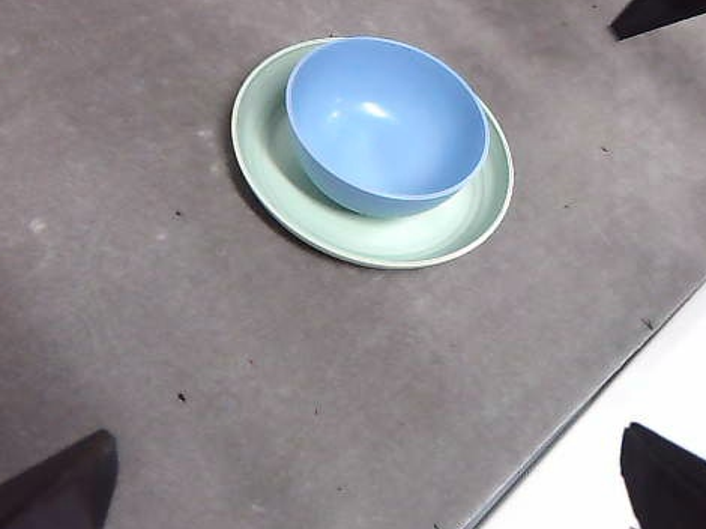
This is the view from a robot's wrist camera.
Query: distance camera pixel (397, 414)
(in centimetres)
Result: About 39.8 centimetres.
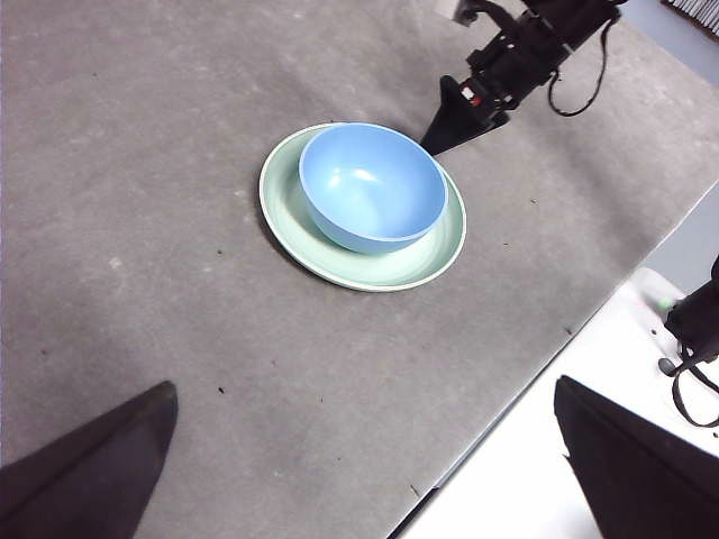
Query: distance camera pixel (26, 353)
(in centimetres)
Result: About 35.5 centimetres.
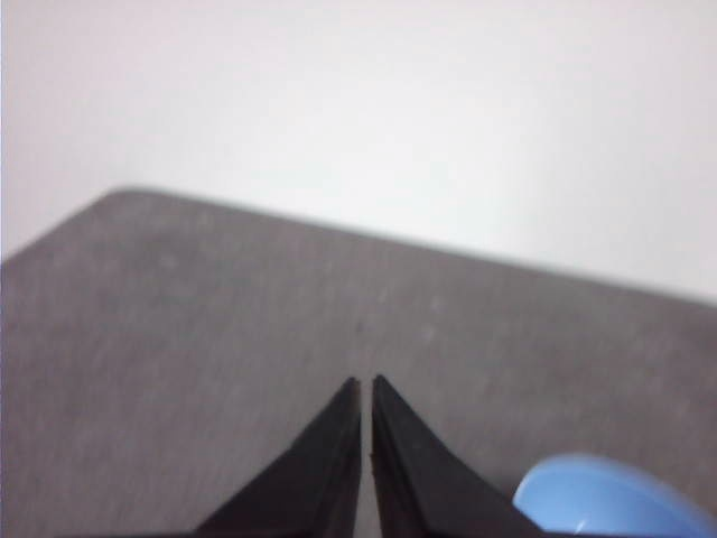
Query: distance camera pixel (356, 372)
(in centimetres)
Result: About 45.3 centimetres.
